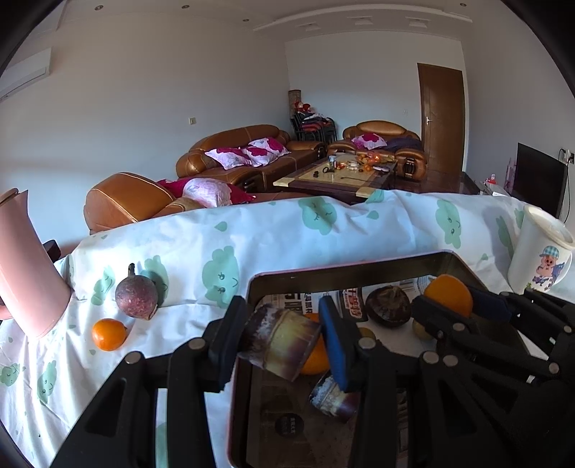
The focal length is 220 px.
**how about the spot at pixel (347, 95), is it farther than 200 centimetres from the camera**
yes

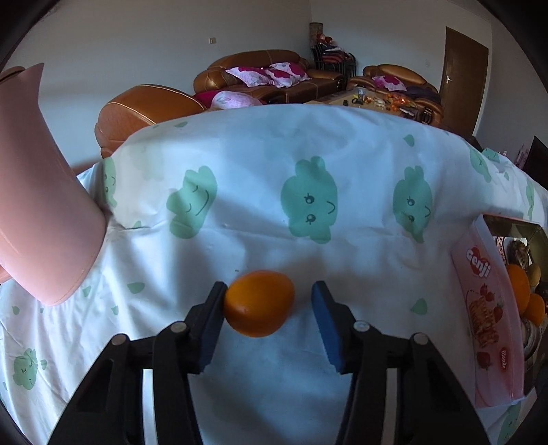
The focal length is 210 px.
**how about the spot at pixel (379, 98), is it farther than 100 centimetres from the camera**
yes

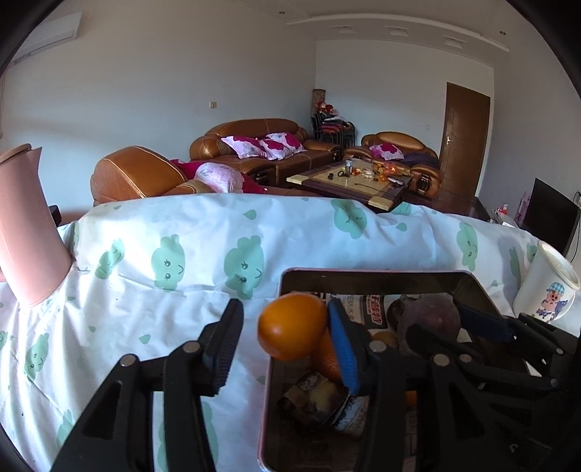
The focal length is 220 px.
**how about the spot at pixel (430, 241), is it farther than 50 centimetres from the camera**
no

